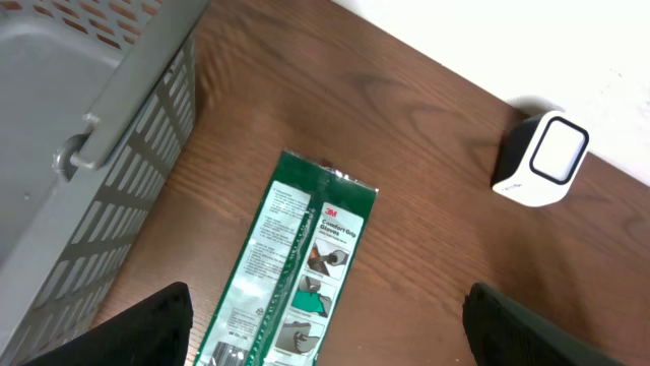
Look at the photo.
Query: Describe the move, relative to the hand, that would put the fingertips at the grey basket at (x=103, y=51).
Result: left by 25.3 centimeters; up by 4.3 centimeters; forward by 32.6 centimeters
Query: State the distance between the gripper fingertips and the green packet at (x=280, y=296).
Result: 32.3 centimeters
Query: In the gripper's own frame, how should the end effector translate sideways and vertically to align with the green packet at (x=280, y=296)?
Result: left by 5.5 centimeters; down by 22.4 centimeters
